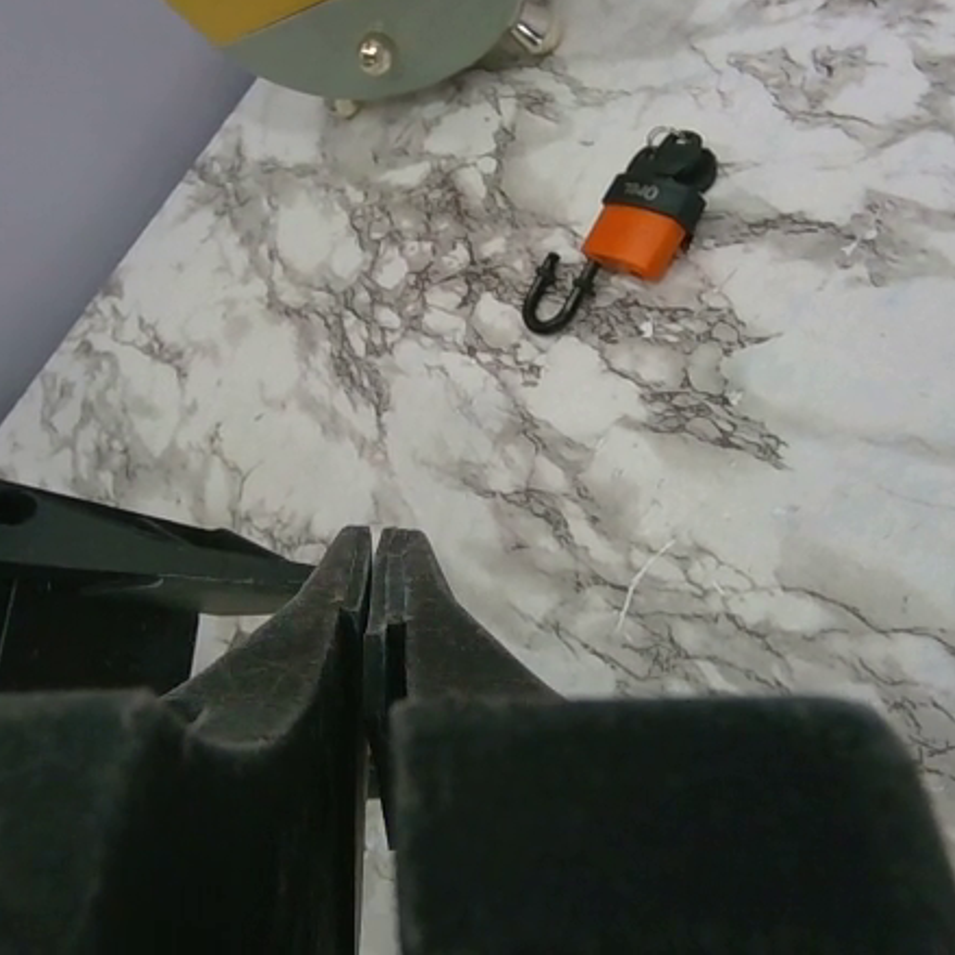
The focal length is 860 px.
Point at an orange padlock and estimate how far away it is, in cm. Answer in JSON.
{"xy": [655, 203], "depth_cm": 37.7}
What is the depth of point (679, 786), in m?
0.032
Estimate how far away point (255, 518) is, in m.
0.481
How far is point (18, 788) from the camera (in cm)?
3.2
